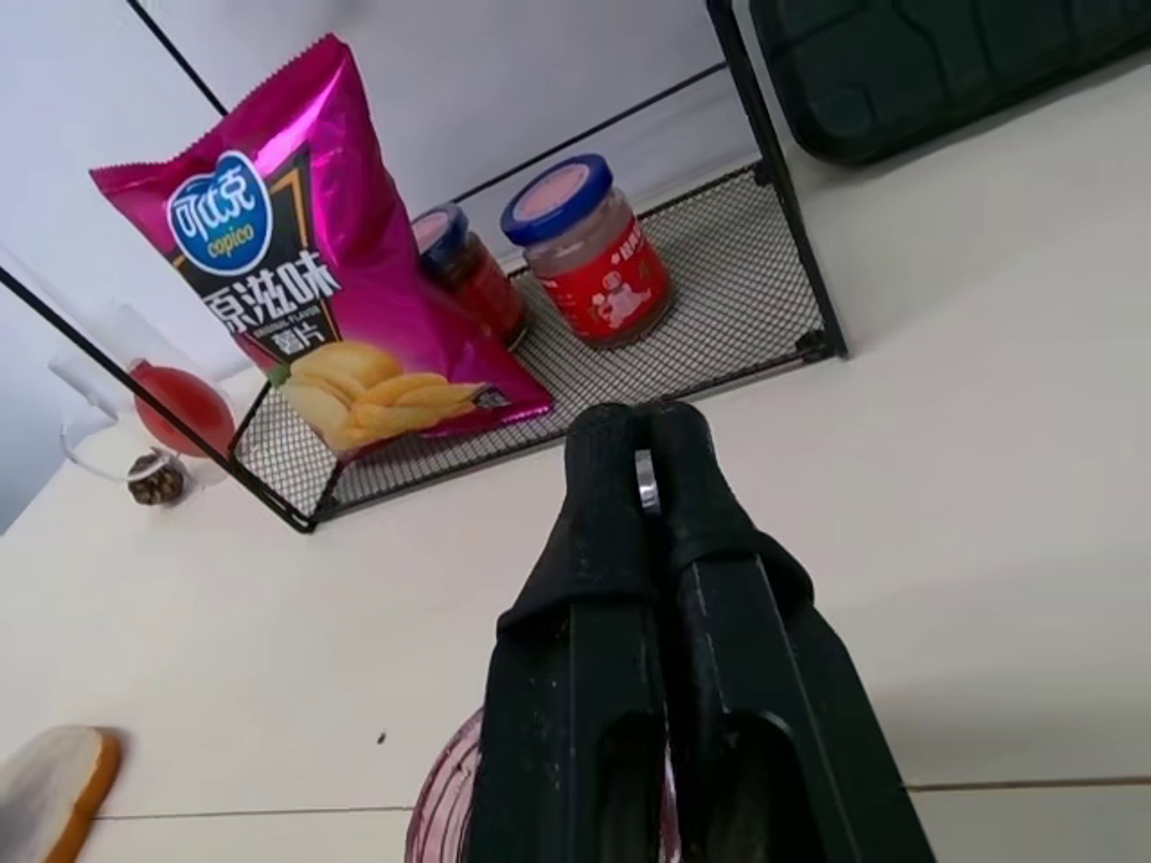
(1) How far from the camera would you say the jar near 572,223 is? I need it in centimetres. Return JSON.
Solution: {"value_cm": 33.2}
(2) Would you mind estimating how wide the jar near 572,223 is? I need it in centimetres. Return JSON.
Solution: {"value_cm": 5.6}
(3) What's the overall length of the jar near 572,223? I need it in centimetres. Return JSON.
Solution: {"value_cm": 9.4}
